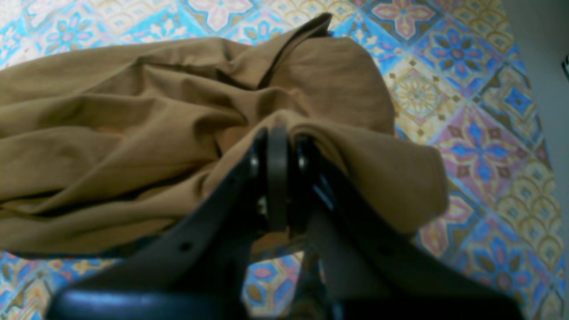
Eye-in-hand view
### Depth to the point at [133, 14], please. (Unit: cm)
approximately 30.8 centimetres

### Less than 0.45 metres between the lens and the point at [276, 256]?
yes

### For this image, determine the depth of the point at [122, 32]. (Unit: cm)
approximately 30.0 centimetres

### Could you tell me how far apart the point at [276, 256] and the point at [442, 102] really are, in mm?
approximately 252 millimetres

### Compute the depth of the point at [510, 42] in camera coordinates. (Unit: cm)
approximately 31.2 centimetres

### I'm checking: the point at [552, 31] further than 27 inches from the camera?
no

